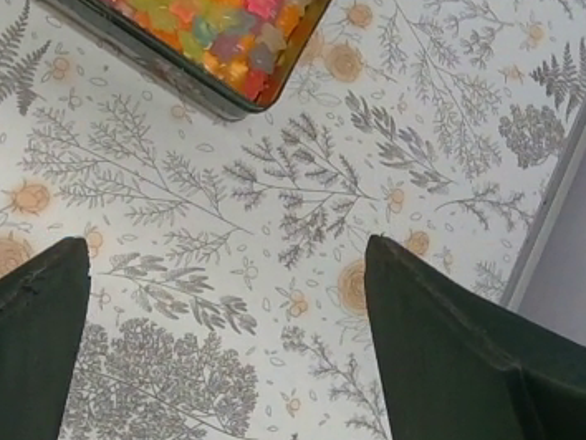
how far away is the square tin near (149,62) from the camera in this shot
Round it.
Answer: About 39 cm.
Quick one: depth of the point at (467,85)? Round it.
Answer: About 51 cm.
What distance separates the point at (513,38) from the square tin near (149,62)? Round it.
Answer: About 31 cm.
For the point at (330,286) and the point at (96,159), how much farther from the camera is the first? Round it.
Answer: About 7 cm.
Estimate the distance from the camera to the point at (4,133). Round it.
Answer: About 37 cm.
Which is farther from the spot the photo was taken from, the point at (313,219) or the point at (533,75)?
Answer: The point at (533,75).
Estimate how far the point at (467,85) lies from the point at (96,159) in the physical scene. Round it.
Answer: About 29 cm.
